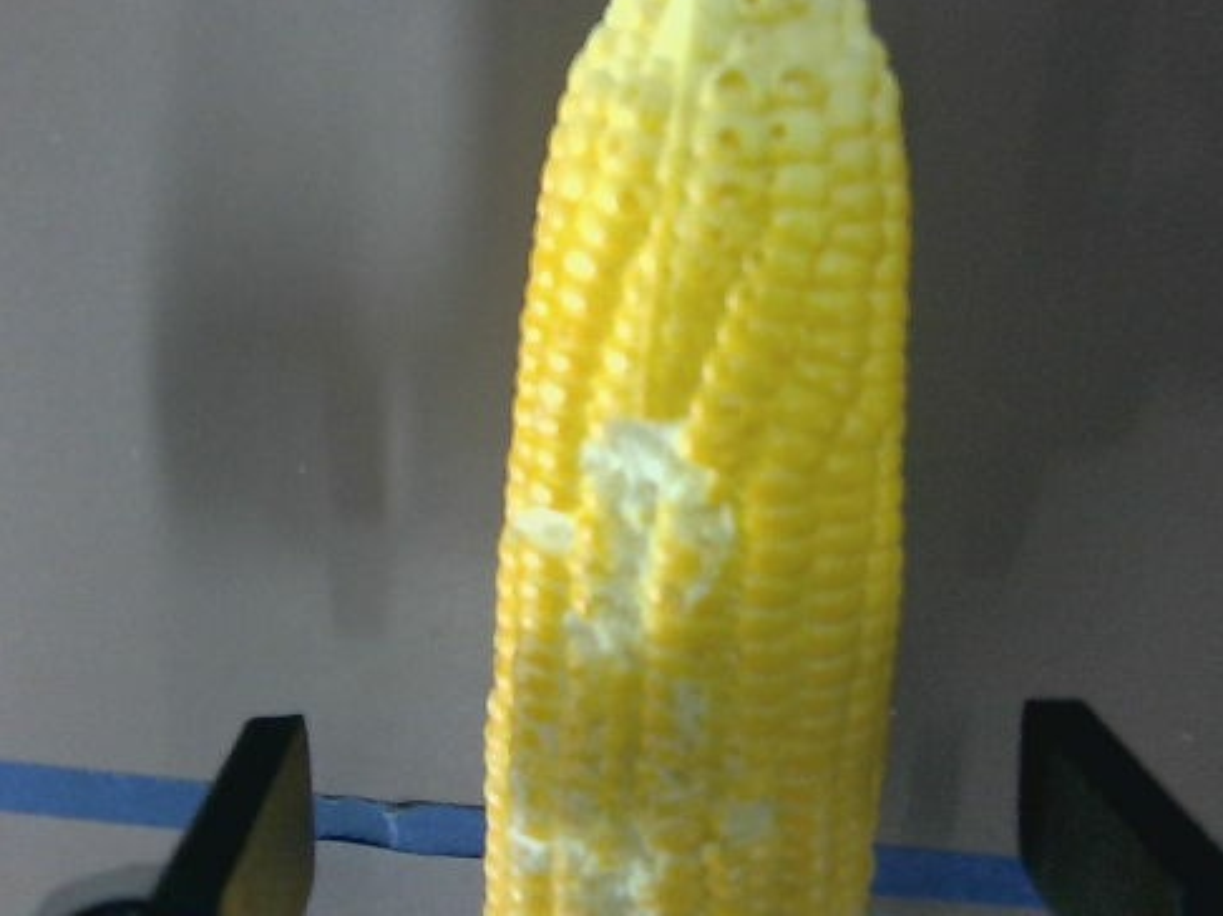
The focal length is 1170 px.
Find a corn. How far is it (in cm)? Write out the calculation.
Position in the image: (700, 544)
Edges: (522, 318), (901, 344)
Size in pixels = √((901 - 522)² + (344 - 318)²) = 380 px
Real size ≈ 4.2 cm
Depth = focal length · real size / size in pixels = 1170 · 4.2 / 380 = 12.9 cm
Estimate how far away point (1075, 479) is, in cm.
16.9
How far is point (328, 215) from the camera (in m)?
0.16
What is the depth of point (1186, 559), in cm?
17.2
